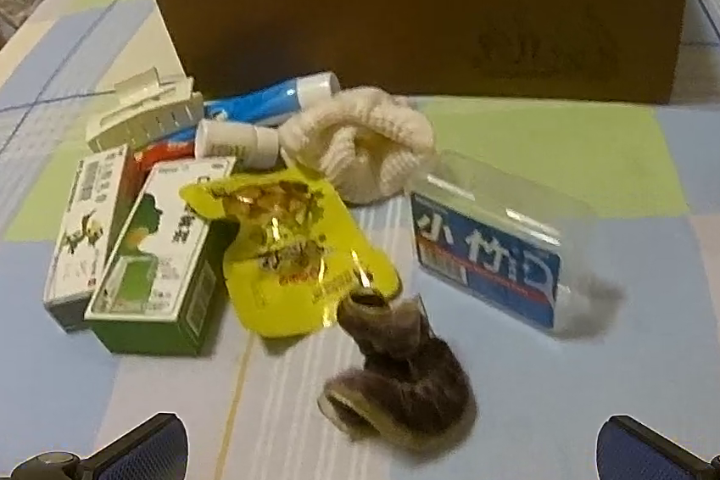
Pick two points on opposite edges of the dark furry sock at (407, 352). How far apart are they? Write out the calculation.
Real size ≈ 5.5 cm
Edges: (388, 443), (419, 300)
Size in the image = √((419 − 388)² + (443 − 300)²) = 146 px
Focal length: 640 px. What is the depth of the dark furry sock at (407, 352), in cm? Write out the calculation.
Distance from the camera = focal length × real size / size in the image = 640 × 5.5 / 146 = 24.1 cm
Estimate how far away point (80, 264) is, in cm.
32.0
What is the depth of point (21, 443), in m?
0.282
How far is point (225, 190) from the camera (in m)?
0.324
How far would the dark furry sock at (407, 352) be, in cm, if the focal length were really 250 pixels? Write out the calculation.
Distance from the camera = focal length × real size / size in the image = 250 × 5.5 / 146 = 9.4 cm
